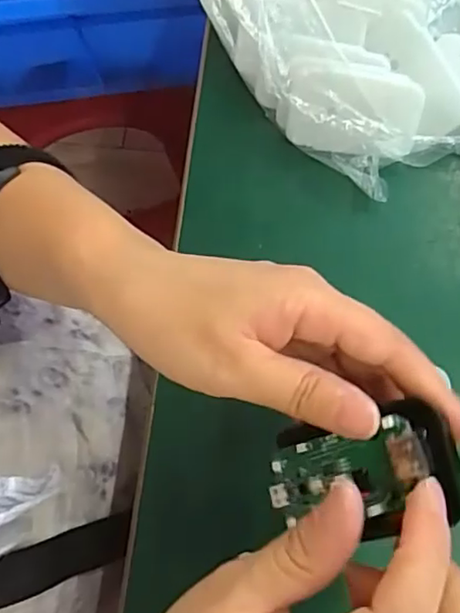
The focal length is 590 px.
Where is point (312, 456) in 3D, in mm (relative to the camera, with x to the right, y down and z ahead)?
(32, 56, 227)

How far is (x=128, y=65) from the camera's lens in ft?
1.886

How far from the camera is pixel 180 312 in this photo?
0.211m

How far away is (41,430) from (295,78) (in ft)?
0.751

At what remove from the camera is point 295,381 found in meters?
0.213

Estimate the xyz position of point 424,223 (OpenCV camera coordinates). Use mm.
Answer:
(105, -45, 311)

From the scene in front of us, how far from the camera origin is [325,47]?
0.987 ft

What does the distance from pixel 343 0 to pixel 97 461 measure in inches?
11.28

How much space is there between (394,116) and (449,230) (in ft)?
0.221

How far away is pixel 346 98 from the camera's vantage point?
0.977 feet

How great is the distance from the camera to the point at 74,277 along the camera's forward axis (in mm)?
236

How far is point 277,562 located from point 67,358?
0.670 feet

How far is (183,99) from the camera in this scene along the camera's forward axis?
0.709 meters

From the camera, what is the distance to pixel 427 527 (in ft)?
0.590

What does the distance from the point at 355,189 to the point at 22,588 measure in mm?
258

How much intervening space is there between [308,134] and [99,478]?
0.224 m

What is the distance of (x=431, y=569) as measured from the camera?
6.75 inches

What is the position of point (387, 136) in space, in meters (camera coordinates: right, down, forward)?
(0.084, -0.091, 0.304)
